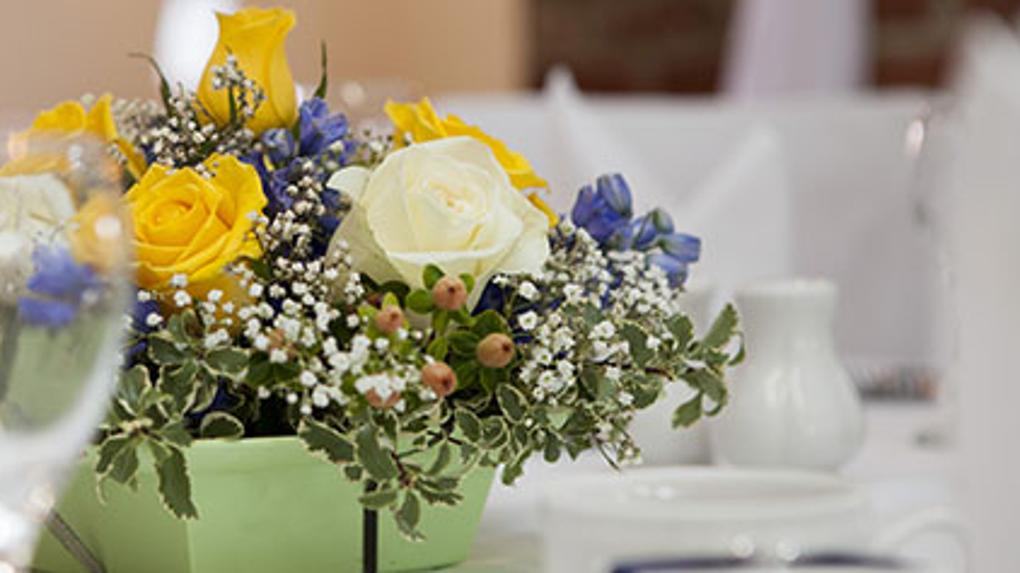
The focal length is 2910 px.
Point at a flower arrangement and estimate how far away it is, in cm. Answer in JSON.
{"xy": [342, 293], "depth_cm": 96.6}
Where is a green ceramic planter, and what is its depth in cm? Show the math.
Position in the image: (252, 525)
Edge pixels: (39, 545), (479, 521)
Span in the image = √((479 − 39)² + (545 − 521)²) = 441 px
Actual span ≈ 14.8 cm
Depth = focal length × actual span / span in the image = 2910 × 14.8 / 441 = 97.7 cm
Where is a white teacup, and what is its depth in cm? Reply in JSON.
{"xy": [685, 530], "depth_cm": 75.4}
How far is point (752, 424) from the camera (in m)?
1.124
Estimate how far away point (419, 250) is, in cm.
95.1
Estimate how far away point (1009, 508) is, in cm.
69.0
